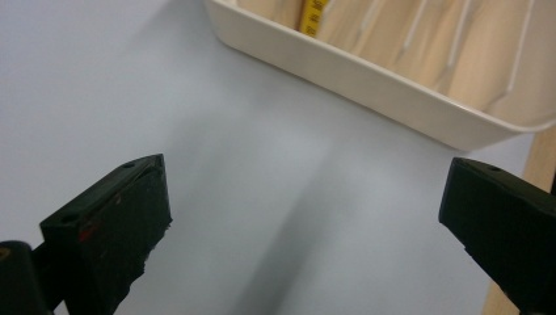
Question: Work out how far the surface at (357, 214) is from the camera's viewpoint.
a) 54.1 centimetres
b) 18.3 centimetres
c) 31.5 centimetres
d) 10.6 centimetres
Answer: b)

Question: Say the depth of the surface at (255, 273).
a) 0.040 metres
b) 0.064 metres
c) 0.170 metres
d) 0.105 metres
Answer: c)

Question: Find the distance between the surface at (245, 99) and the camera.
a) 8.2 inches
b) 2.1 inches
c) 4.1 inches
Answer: a)

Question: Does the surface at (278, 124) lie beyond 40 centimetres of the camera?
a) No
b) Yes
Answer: a)

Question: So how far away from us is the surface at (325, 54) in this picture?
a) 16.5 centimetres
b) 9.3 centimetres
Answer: a)

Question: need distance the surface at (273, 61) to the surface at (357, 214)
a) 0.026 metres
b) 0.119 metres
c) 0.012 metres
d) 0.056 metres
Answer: b)

